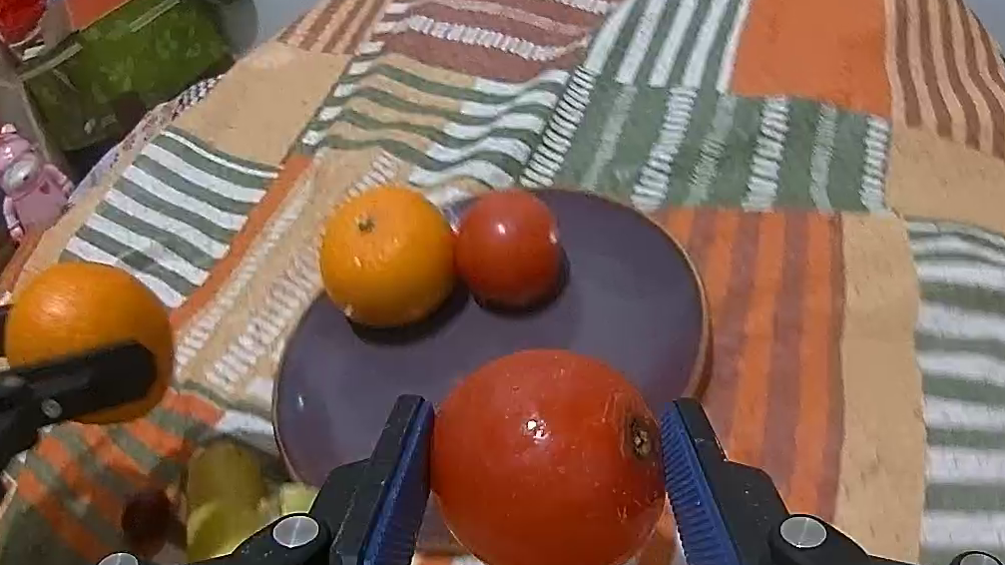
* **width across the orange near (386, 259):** 6.3 centimeters
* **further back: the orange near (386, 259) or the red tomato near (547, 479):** the orange
